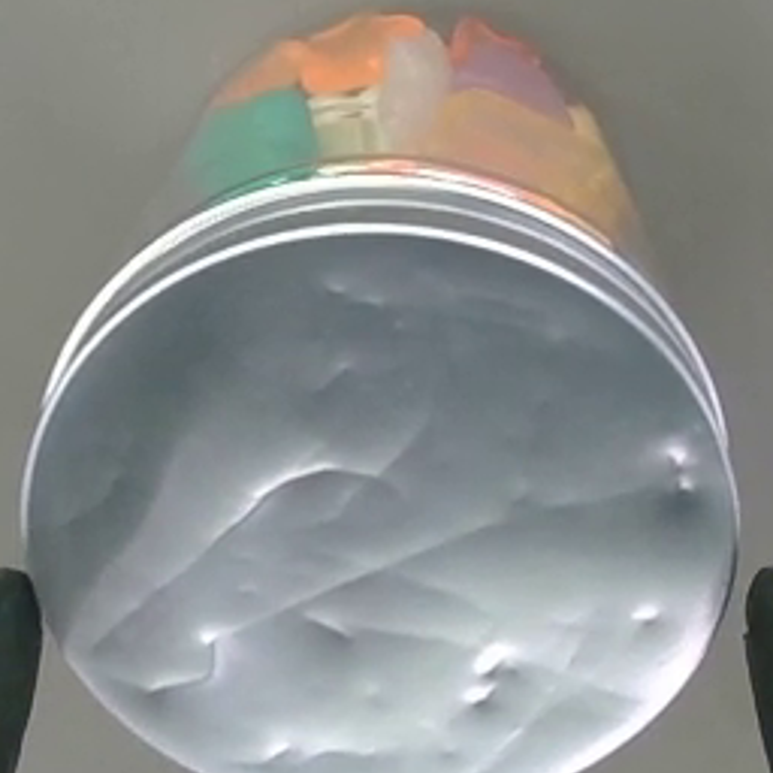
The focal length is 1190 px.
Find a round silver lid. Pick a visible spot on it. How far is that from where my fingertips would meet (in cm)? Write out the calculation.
Where the fingertips would meet: pixel (389, 600), depth: about 14.9 cm
Round silver lid: pixel (381, 490), depth: about 13.3 cm
Forward = object depth - fingertip depth = 13.3 - 14.9 = -1.6 cm
Right of the fingertips: about 0.0 cm
Down from the fingertips: about -1.4 cm
Straight-line distance = sqrt(forward^2 + right^2 + down^2) = sqrt((-1.6)^2 + 0.0^2 + (-1.4)^2) = 2.1 cm
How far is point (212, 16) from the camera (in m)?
0.207
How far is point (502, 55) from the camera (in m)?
0.200
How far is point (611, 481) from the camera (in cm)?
13.3
